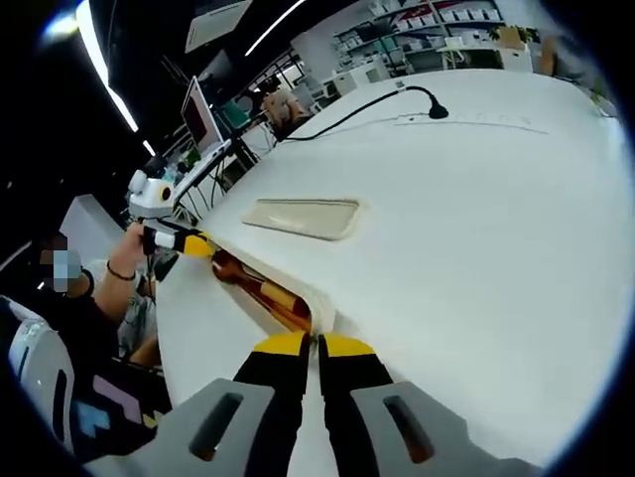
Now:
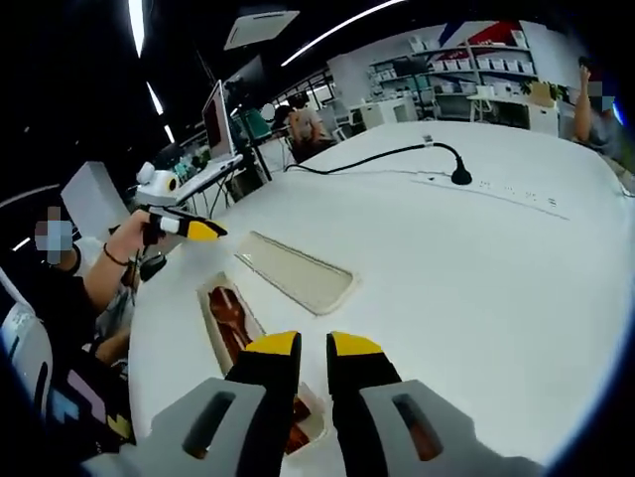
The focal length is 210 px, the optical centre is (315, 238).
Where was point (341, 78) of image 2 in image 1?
[308, 55]
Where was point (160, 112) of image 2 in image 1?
[135, 130]
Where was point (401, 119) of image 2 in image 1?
[374, 80]
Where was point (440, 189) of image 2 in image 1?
[421, 126]
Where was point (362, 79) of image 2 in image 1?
[329, 52]
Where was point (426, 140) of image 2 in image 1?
[398, 86]
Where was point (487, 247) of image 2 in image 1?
[472, 159]
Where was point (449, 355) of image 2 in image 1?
[462, 242]
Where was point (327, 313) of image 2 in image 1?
[340, 239]
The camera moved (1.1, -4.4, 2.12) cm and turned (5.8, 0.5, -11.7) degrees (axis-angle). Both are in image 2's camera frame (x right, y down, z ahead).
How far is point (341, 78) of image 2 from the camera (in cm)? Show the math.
Match in image 1: (308, 55)
Lens distortion: too large to triangulate
Estimated depth ≈ 443.9 cm
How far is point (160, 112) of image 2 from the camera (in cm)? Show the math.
Match in image 1: (135, 130)
Lens distortion: too large to triangulate
Estimated depth ≈ 301.2 cm
